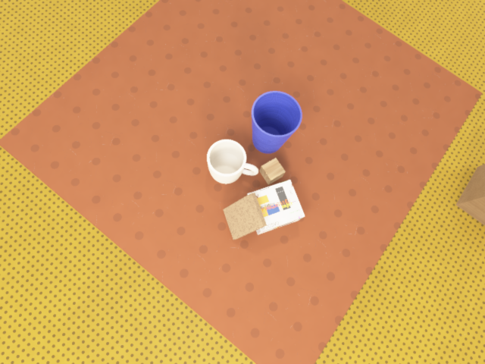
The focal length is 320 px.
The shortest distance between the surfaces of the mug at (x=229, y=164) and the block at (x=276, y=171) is 0.011 m.
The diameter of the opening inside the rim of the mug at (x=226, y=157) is 0.064 m.
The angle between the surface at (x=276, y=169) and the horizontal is 0°.
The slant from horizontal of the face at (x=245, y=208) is 52°.
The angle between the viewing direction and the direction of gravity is 17°.
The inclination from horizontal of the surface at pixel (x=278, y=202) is 0°.
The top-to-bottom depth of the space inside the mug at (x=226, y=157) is 0.053 m.
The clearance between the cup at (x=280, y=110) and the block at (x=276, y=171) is 0.018 m.
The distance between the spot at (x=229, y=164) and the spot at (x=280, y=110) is 0.146 m.
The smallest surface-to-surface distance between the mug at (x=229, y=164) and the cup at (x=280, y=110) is 0.033 m.
